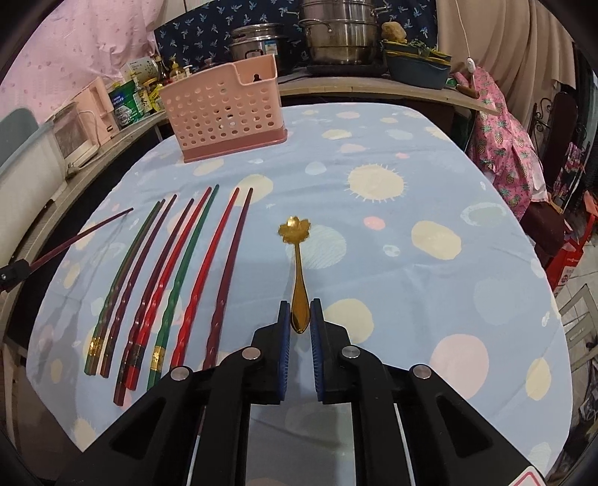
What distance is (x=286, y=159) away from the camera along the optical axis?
0.954 feet

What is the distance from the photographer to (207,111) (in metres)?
0.285

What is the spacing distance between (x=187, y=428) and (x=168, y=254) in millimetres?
194

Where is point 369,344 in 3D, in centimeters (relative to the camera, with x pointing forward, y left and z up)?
(13.2, -4.3, -5.8)

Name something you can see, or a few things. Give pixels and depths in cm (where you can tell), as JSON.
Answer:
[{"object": "pink cloth", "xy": [501, 123]}, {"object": "gold flower-headed spoon", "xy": [298, 257], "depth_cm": 16.9}]

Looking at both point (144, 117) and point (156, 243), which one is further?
point (144, 117)

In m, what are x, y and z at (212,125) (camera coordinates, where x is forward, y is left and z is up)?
(0.305, 0.137, 0.195)

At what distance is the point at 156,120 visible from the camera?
512mm

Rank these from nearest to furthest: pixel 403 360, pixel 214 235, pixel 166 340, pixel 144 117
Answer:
pixel 403 360 < pixel 166 340 < pixel 214 235 < pixel 144 117

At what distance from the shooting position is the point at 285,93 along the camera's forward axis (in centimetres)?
51.7

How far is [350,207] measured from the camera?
0.701 ft

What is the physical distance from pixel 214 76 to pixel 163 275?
275 millimetres

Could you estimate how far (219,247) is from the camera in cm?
20.4

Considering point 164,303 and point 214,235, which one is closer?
point 164,303

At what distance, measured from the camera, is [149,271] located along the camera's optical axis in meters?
0.197

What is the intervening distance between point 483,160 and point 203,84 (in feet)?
2.795

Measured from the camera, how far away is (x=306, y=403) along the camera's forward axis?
0.114m

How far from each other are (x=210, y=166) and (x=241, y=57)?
2.382 feet
